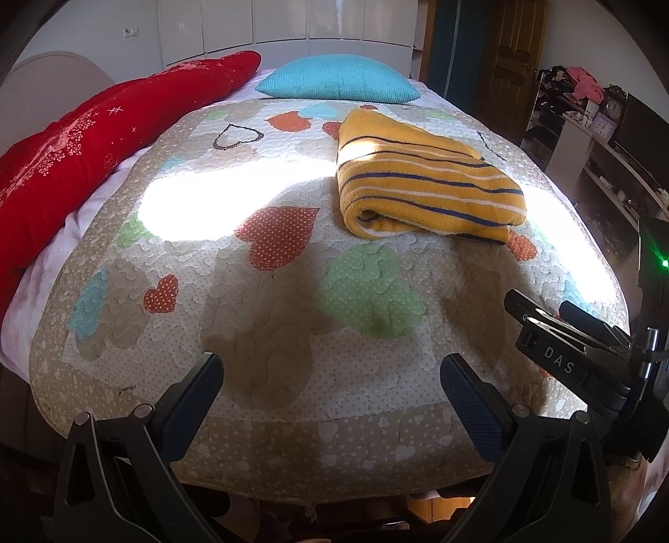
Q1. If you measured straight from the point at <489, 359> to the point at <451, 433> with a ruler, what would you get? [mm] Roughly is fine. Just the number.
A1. 70

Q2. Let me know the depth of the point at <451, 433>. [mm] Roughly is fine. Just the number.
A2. 148

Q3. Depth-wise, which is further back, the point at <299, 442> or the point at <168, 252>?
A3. point at <168, 252>

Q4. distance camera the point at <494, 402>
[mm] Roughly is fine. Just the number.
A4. 69

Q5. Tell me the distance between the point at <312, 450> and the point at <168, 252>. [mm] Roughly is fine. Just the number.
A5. 236

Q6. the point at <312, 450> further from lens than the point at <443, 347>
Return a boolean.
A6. False

